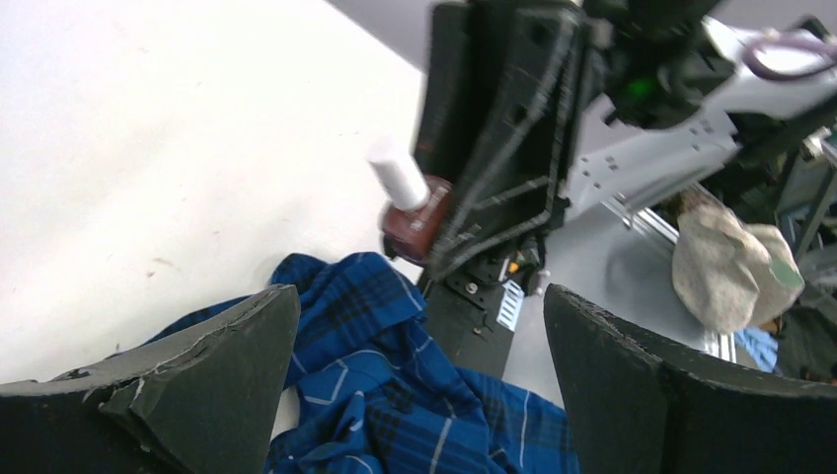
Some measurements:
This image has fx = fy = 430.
[request] Would the fingertips end up beyond the small polish bottle if the gripper moved forward exactly 2.8cm? (yes/no)
[reply] No
[request] Gripper needs to line up with the white cap at (391, 160). Right or left?
[reply] Left
[request] What 3D move in camera directions (left/right, up/down, forward/back) takes the white cap at (391, 160) to the position of the small polish bottle at (417, 192)?
[reply] 0.9cm right; 1.0cm down; 1.7cm forward
